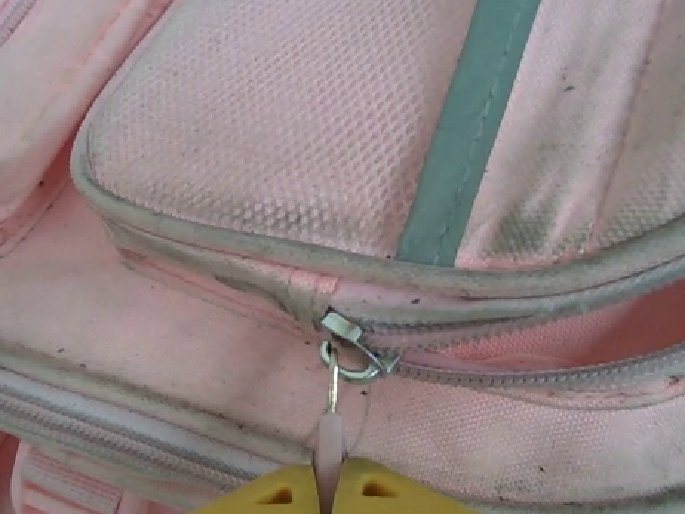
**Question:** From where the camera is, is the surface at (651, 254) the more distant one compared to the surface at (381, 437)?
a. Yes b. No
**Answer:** b.

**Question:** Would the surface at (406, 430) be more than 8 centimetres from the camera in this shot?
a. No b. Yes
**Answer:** b.

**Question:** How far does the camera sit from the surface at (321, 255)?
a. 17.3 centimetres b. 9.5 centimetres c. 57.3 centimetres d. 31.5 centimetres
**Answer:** b.

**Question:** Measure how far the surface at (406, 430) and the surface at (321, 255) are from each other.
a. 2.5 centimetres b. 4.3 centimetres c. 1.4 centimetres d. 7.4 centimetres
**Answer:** b.

